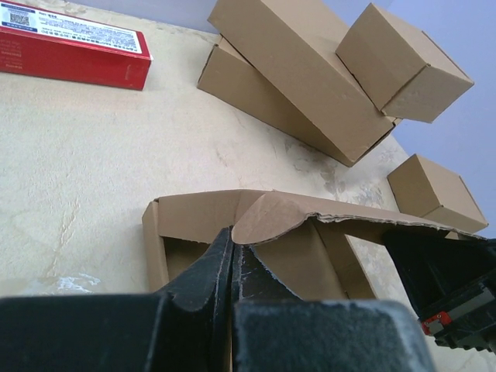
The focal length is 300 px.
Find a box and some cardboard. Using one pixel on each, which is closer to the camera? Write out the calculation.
Box: at (412, 81), depth: about 28.6 cm
Cardboard: at (431, 193), depth: about 42.4 cm
Comparison: 28.6 < 42.4
Answer: box
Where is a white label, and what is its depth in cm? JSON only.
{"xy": [18, 17], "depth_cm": 26.0}
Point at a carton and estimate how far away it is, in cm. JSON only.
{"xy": [281, 228], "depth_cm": 11.3}
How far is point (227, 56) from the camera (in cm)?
36.7
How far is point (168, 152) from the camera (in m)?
0.309
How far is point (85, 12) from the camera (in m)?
0.375
